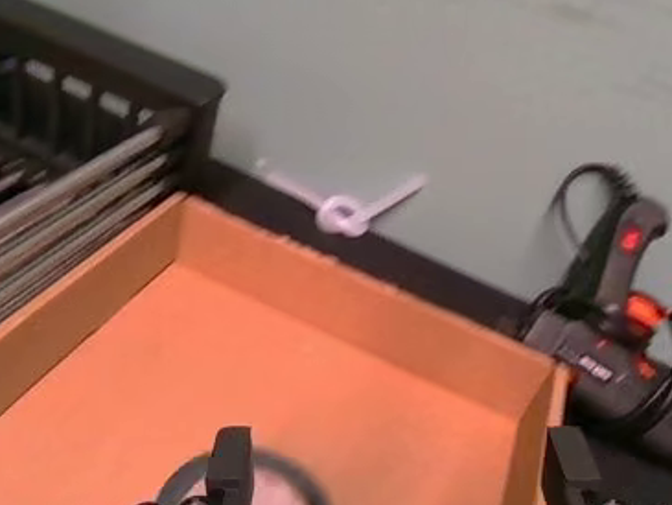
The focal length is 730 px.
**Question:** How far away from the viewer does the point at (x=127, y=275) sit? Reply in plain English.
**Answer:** Measured from the camera, the point at (x=127, y=275) is 32.7 cm away.

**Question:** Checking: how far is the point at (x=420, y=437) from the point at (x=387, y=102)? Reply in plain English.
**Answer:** Measured point to point, the point at (x=420, y=437) and the point at (x=387, y=102) are 18.3 cm apart.

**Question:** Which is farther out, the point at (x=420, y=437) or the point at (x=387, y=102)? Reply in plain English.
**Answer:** Depth comparison of the point at (x=420, y=437) and the point at (x=387, y=102): the farther is the point at (x=387, y=102).

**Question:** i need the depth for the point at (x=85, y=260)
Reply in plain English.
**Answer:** The image puts the point at (x=85, y=260) at a depth of 29.8 cm.

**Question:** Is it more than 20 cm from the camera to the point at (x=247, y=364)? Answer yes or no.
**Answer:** yes

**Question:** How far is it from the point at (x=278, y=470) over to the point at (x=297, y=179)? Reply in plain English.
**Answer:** The actual distance between the point at (x=278, y=470) and the point at (x=297, y=179) is close to 22.4 cm.

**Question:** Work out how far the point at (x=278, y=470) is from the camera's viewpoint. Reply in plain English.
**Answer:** In this image, the depth of the point at (x=278, y=470) is roughly 26.2 cm.

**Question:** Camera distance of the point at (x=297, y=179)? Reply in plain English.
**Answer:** Relative to the camera, the point at (x=297, y=179) sits at a depth of 44.9 cm.

